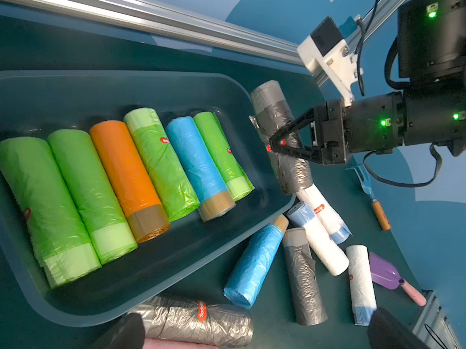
### After a horizontal flip of the picture, would the grey roll @ (310, 314) sit further to the left or right than the orange roll @ (135, 192)?
left

### Would 'it's to the right of the grey roll @ (310, 314)' be a correct hint for locating the orange roll @ (135, 192) in this photo?
no

### Suppose the image is mirrored top-to-bottom; is the bright green roll @ (177, 196) then positioned lower in it than the grey roll @ (310, 314)?
yes

### A scanner reads this picture one horizontal line at a time, beginning with the bottom line. Which of the bright green roll @ (177, 196) or the grey roll @ (310, 314) does it reach first?
the grey roll

